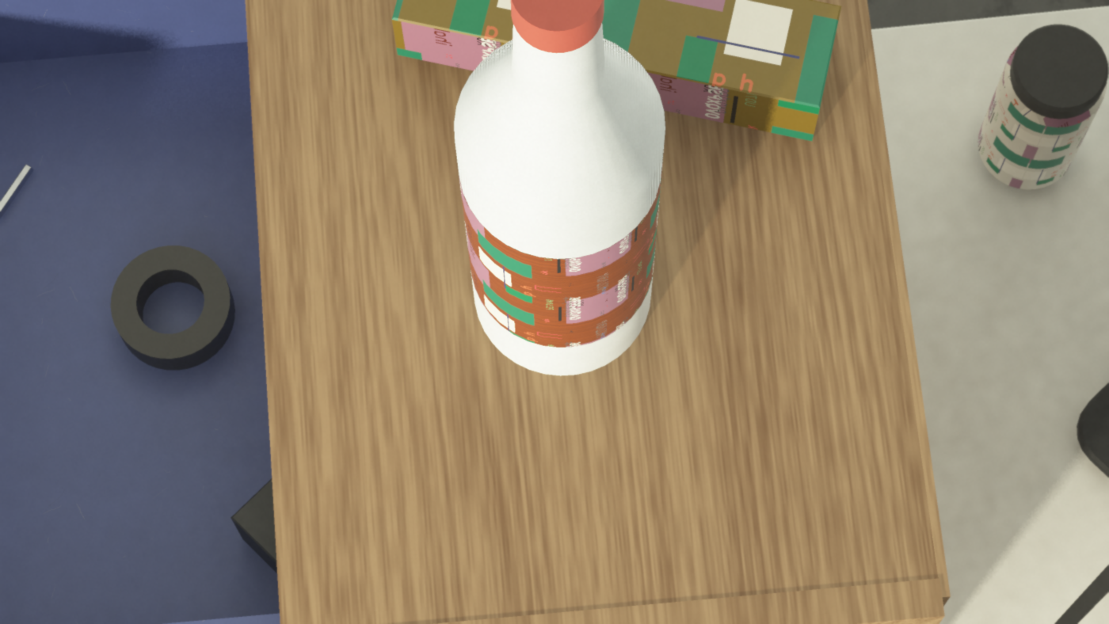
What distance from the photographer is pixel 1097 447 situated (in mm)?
1566

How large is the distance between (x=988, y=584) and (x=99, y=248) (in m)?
0.616

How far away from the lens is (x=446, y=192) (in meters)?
1.106

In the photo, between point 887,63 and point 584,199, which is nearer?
point 584,199

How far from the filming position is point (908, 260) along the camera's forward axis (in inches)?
63.61

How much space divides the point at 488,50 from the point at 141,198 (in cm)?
22.5

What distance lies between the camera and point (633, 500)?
41.82 inches

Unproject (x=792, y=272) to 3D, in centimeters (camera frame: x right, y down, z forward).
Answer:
(10.2, -1.7, 109.3)

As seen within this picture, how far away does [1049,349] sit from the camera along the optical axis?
1596 mm

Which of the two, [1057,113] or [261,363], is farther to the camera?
[1057,113]

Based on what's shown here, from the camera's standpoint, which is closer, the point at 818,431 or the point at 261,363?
the point at 818,431

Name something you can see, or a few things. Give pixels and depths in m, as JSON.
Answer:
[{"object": "jar", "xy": [1043, 106], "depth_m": 1.508}]

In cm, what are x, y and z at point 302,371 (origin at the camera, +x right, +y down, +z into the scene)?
(-10.7, 2.5, 108.1)

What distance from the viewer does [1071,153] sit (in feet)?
5.186

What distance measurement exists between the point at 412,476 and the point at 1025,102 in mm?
598

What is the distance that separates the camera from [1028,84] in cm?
151.1

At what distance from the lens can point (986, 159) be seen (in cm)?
162.0

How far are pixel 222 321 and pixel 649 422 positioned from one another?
232mm
